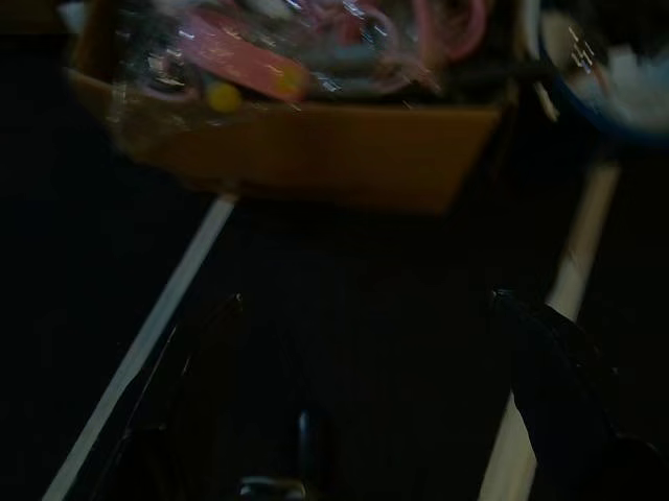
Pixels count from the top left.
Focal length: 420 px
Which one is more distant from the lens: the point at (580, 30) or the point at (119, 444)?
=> The point at (580, 30)
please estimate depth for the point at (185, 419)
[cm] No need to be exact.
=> ~7 cm
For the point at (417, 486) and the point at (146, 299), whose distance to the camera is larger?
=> The point at (146, 299)
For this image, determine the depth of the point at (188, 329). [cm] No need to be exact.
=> ~8 cm
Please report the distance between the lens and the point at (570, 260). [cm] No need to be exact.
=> ~66 cm
